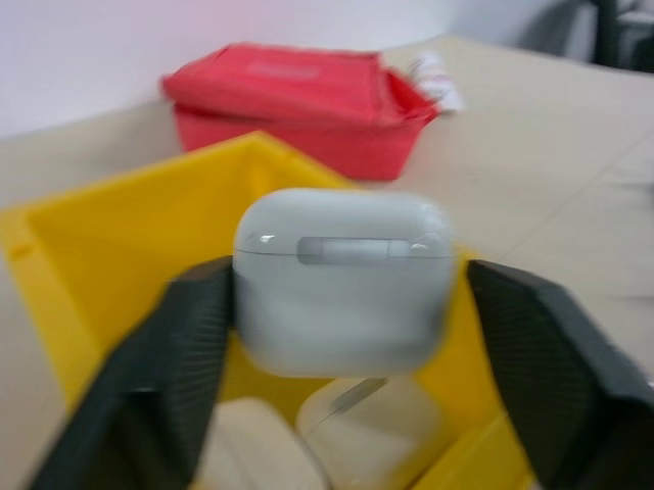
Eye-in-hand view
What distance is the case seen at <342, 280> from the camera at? ~8.8 cm
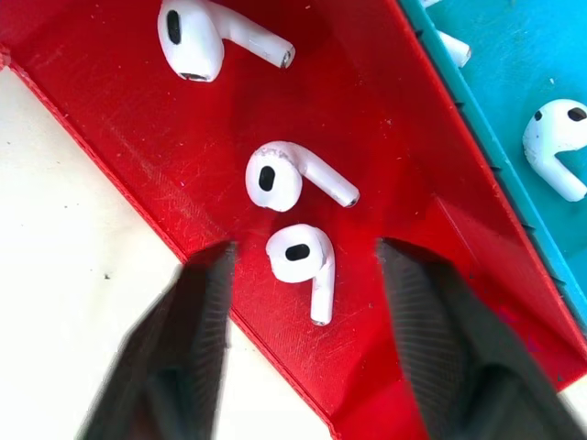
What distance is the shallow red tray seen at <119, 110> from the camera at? ~11.2 cm
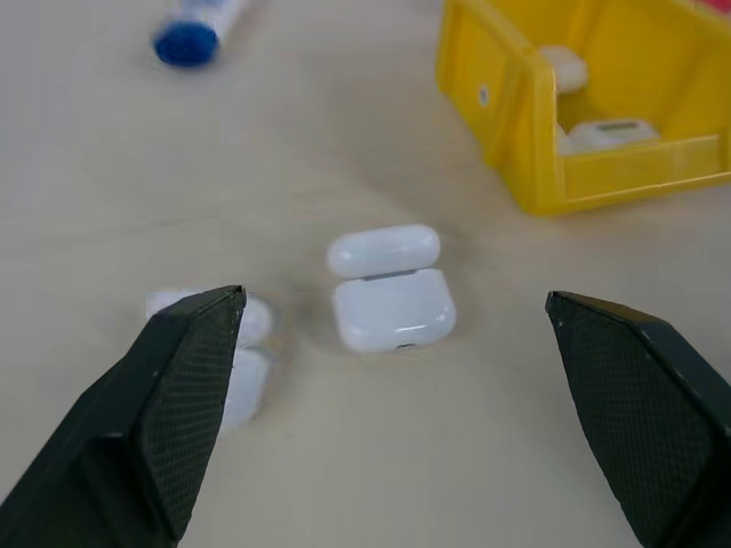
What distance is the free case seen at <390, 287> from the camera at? ~19.8 cm
